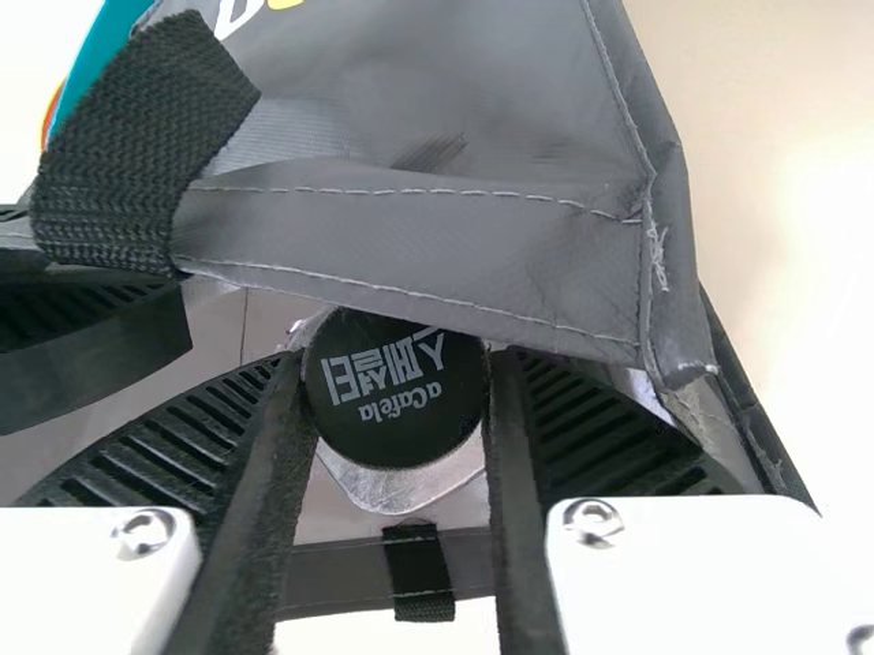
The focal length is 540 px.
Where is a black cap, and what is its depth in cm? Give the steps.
Pixel: (396, 388)
Opposite edges: (304, 376), (479, 412)
Size in the image = √((479 - 304)² + (412 - 376)²) = 179 px
Real size ≈ 3.6 cm
Distance = focal length × real size / size in the image = 540 × 3.6 / 179 = 10.9 cm
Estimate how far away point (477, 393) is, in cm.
10.9
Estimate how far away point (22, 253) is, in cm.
13.4
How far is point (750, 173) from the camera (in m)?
0.281
